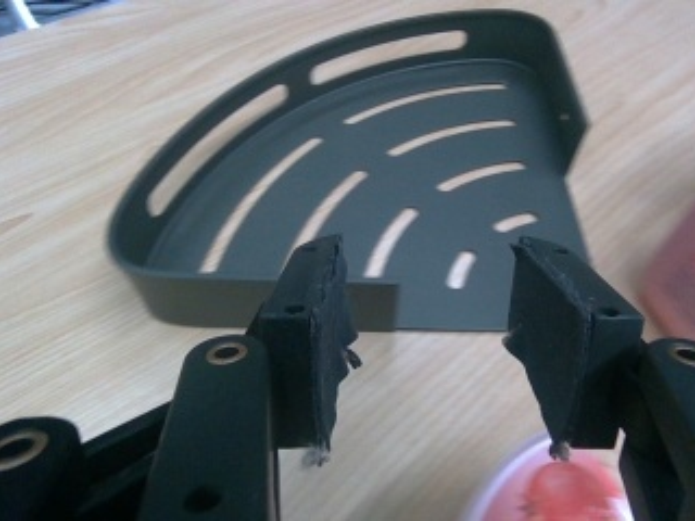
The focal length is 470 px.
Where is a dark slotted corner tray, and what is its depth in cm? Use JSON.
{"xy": [481, 87], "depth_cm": 32.9}
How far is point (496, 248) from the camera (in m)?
0.246
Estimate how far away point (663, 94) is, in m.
0.333
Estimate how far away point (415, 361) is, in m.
0.210
